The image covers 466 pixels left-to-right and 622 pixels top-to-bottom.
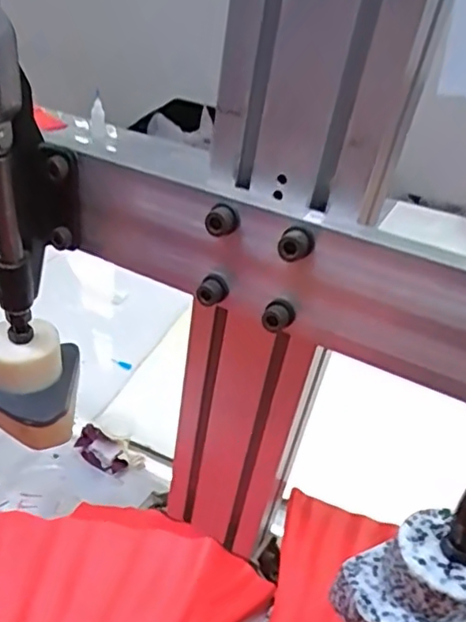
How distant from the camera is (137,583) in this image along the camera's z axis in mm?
270

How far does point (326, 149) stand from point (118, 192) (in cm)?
11.2

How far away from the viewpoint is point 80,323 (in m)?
0.826

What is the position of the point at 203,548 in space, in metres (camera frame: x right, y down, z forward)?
(-0.014, 0.121, 0.282)

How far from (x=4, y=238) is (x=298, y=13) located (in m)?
0.183

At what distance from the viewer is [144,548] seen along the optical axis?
28.4 cm

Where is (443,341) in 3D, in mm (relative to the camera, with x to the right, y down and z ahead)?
(91, 18, 289)

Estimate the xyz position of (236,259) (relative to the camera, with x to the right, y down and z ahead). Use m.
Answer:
(-0.001, -0.023, 0.335)

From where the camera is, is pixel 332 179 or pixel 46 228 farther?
pixel 46 228

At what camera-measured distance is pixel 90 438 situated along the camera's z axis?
1.868ft

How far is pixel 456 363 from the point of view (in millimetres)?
290

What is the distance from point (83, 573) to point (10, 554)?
0.050m

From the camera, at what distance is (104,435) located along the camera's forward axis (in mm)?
572

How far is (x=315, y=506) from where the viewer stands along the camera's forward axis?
46.4 centimetres

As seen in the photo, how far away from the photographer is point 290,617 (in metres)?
0.372

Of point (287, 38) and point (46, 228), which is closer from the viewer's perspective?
point (287, 38)

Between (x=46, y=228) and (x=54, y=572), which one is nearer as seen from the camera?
(x=54, y=572)

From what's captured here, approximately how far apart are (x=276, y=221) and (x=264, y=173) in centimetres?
2.3

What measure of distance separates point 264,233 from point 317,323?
0.175ft

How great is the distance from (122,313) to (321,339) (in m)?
0.566

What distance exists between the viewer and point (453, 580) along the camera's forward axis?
0.275 meters
